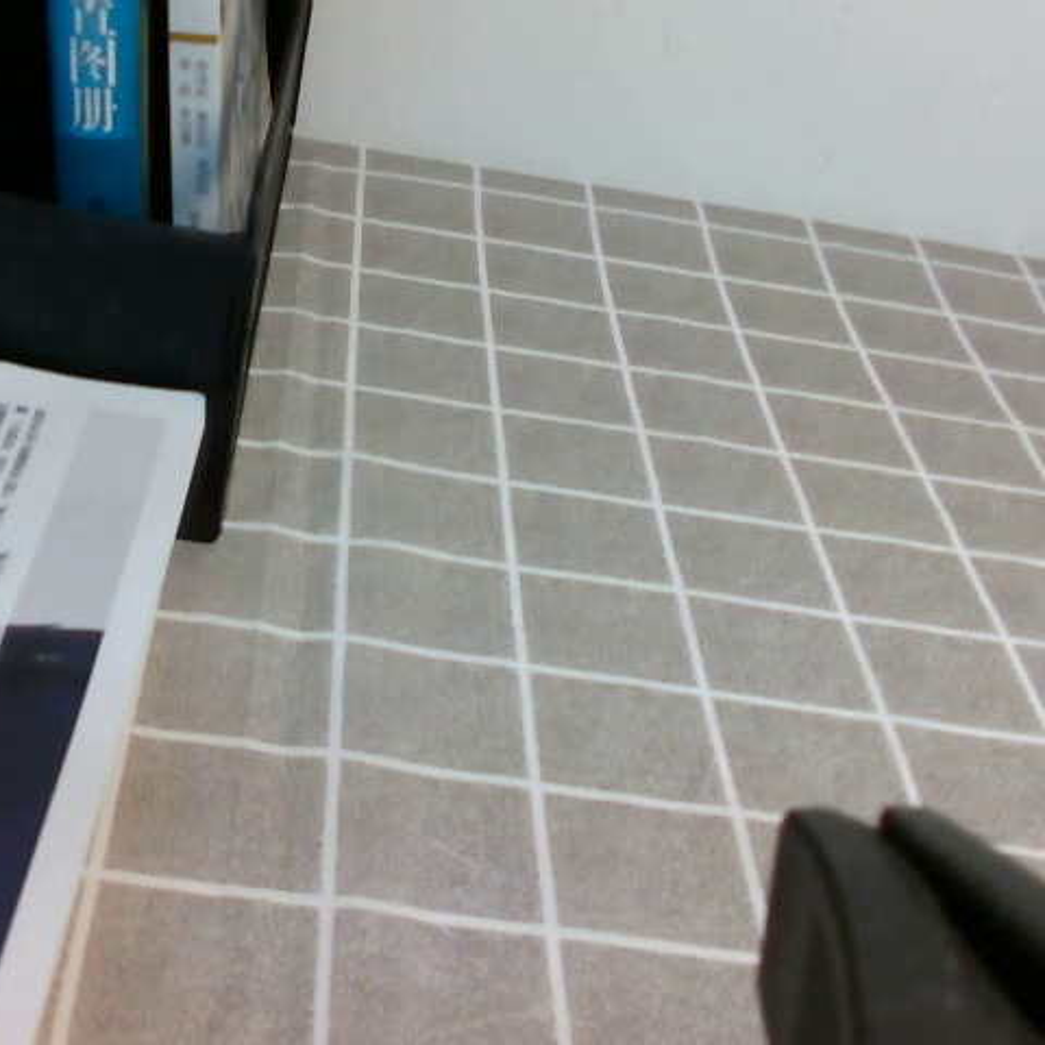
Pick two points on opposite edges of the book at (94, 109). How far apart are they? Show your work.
Actual size ≈ 2.4 cm
Edge pixels: (53, 109), (146, 109)
Size in pixels = 146 - 53 = 93 px
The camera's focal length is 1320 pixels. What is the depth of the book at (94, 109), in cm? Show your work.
Distance = focal length × actual size / size in pixels = 1320 × 2.4 / 93 = 34.1 cm
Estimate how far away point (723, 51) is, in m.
0.544
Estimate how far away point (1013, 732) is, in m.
0.369
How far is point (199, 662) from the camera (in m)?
0.333
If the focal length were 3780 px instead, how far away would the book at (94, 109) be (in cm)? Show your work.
Distance = focal length × actual size / size in pixels = 3780 × 2.4 / 93 = 97.5 cm
